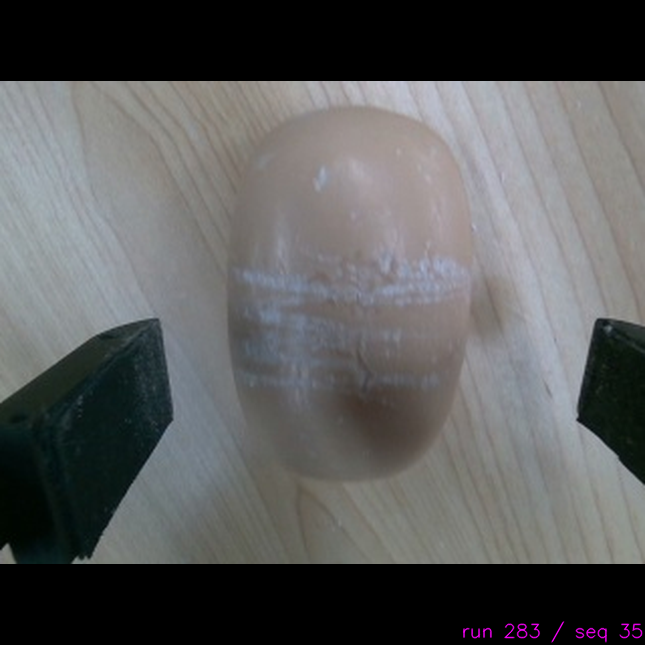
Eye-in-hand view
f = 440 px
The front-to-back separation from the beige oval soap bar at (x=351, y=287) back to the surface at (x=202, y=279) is 5 cm.
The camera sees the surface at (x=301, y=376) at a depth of 8 cm.
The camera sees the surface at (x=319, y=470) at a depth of 9 cm.
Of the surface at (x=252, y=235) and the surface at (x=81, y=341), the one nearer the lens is the surface at (x=252, y=235).
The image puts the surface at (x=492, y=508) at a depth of 13 cm.
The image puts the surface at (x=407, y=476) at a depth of 13 cm.
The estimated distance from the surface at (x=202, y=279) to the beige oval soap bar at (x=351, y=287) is 6 cm.
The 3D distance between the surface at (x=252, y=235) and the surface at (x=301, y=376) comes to 3 cm.
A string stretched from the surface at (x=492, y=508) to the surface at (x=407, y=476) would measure 3 cm.
